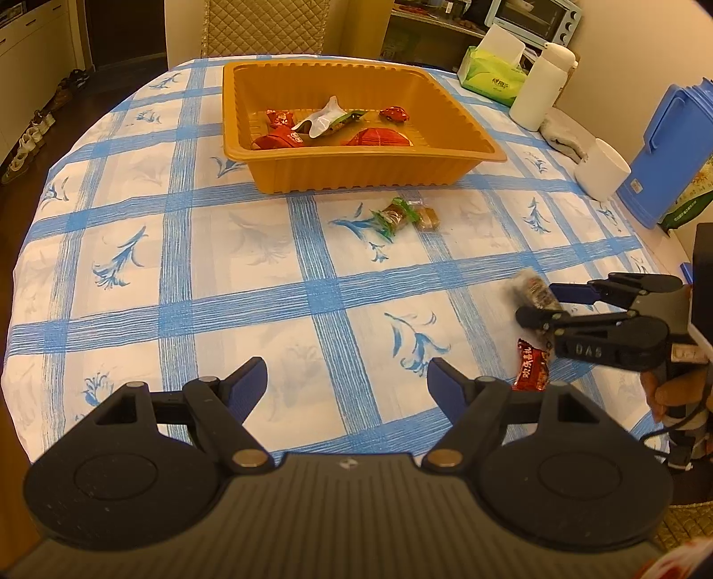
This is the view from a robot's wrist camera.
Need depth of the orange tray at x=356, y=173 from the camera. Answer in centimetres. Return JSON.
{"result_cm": 29.5}
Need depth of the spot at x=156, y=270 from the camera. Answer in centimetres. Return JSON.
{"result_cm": 23.4}
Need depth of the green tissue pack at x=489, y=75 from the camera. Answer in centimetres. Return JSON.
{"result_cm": 52.1}
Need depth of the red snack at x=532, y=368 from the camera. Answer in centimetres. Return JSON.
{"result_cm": 23.4}
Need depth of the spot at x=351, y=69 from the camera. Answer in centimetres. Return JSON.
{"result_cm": 36.7}
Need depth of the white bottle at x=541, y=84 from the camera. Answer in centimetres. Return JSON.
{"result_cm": 44.6}
